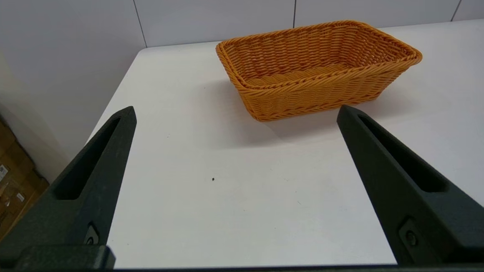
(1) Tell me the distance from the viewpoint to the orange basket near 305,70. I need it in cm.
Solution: 56.4 centimeters.
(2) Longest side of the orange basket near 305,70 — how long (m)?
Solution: 0.296 meters.
